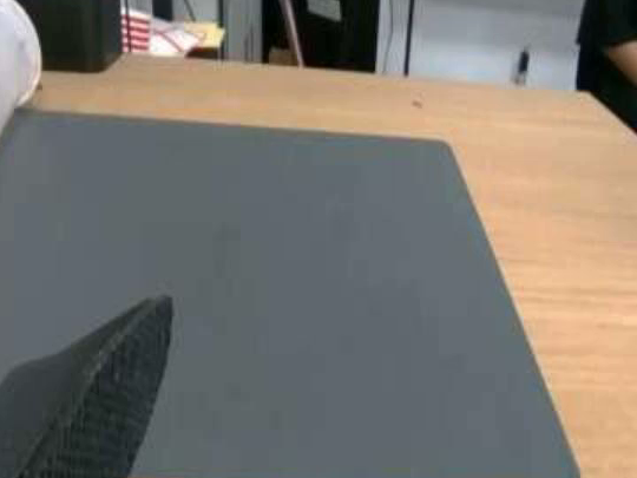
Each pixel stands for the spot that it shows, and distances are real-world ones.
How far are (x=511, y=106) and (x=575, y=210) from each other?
0.913 feet

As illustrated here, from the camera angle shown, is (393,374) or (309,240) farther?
(309,240)

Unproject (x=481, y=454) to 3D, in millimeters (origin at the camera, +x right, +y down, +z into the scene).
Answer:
(75, 74, 254)

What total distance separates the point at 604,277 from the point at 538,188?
138 millimetres

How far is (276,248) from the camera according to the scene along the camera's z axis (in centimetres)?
40.4

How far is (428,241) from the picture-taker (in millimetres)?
419

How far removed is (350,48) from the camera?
2.766 metres

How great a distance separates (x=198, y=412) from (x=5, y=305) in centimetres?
14.3

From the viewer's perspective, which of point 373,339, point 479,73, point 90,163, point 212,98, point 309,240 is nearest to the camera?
point 373,339

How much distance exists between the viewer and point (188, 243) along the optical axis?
403mm

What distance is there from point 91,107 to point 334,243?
1.162 ft

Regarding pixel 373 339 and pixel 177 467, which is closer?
pixel 177 467

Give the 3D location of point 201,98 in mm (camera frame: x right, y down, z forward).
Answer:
(-135, -121, 686)

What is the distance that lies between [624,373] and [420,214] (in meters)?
0.189

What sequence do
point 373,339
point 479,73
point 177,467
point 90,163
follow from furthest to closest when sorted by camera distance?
1. point 479,73
2. point 90,163
3. point 373,339
4. point 177,467

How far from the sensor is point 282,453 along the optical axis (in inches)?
9.97

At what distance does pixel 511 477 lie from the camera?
0.800ft

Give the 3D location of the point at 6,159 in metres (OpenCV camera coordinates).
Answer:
(-0.261, -0.049, 0.501)

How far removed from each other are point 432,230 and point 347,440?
203mm

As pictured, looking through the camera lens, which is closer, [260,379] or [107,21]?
[260,379]

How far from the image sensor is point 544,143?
61.5 centimetres

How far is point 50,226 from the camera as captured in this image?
1.366 feet

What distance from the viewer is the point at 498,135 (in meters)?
0.630
